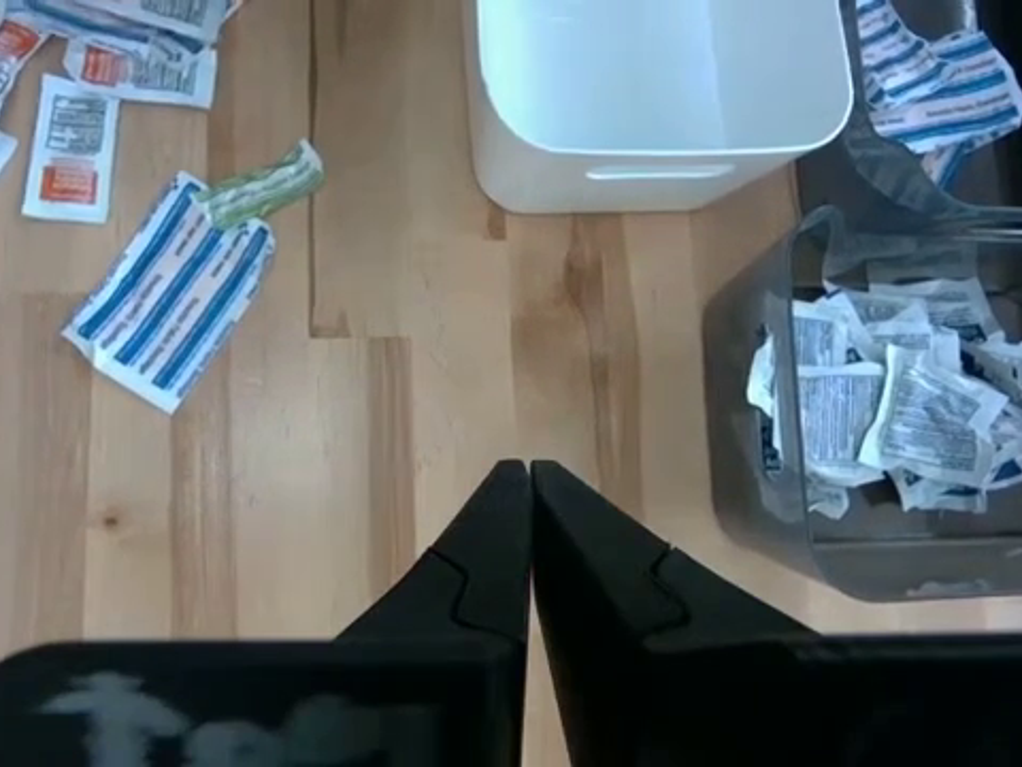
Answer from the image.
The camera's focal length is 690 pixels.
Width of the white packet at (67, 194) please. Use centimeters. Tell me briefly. 3.3 cm, roughly.
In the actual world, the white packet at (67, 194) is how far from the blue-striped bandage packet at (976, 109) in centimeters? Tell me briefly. 41.7 cm
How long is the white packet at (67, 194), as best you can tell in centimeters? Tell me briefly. Estimated 5.8 cm.
